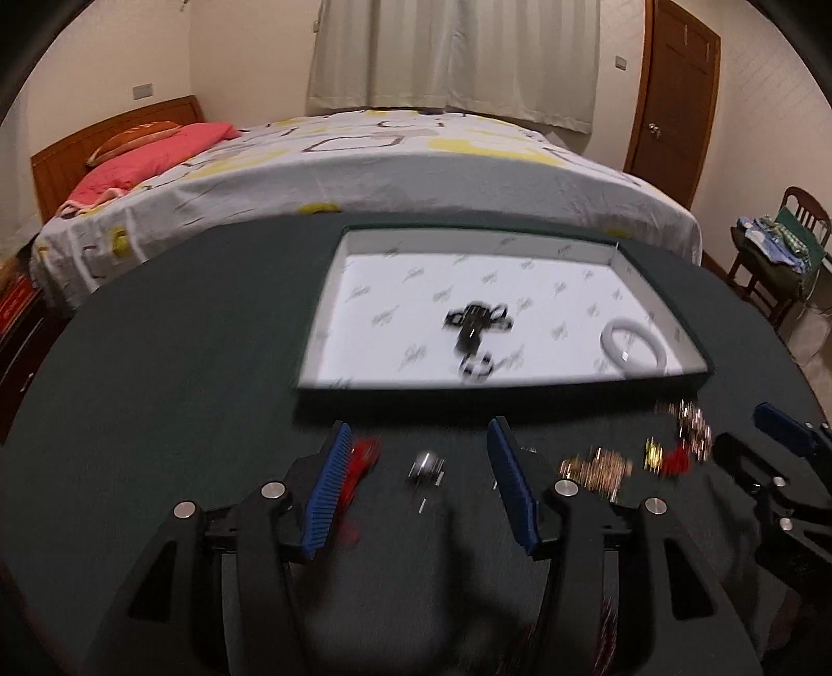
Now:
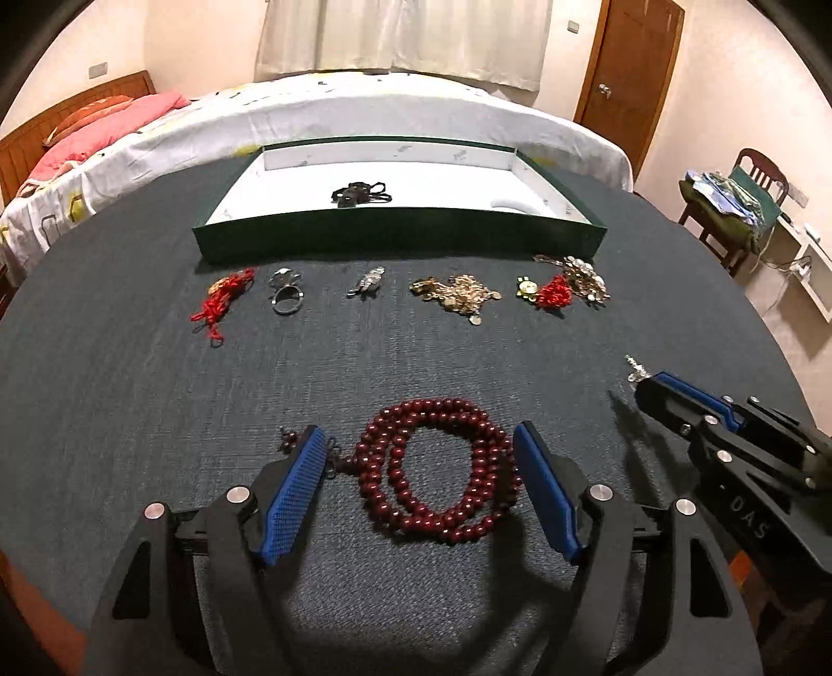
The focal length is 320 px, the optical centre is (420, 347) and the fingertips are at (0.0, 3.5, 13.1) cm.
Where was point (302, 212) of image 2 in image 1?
[427, 391]
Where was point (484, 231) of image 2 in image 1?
[614, 390]
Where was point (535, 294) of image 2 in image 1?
[659, 464]
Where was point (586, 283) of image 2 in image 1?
[698, 438]
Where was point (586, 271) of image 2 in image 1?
[696, 420]
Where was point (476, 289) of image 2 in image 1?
[613, 470]
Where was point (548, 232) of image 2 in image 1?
[668, 381]
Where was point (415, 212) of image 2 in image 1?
[554, 388]
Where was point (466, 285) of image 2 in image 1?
[604, 465]
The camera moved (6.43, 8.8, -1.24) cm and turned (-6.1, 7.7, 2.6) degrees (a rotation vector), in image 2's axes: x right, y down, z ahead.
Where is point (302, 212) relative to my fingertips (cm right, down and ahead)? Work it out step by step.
In image 1: (427, 391)
Lens distortion: too large to triangulate
Depth by eye ≈ 18.0 cm
Right of the camera ≈ -7.4 cm
Down from the camera ≈ -8.6 cm
Offset = (right, down, depth) - fingertips = (-7.4, -8.6, 18.0) - (0.0, 3.5, 13.1) = (-7.4, -12.1, 4.9) cm
Between the fingers? no
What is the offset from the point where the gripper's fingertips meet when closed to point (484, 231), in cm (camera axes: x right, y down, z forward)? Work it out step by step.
In image 1: (614, 390)
Lens distortion: too large to triangulate
Depth by eye ≈ 21.7 cm
Right of the camera ≈ 4.7 cm
Down from the camera ≈ -8.4 cm
Offset = (right, down, depth) - fingertips = (4.7, -8.4, 21.7) - (0.0, 3.5, 13.1) = (4.7, -11.9, 8.6) cm
Between the fingers? no
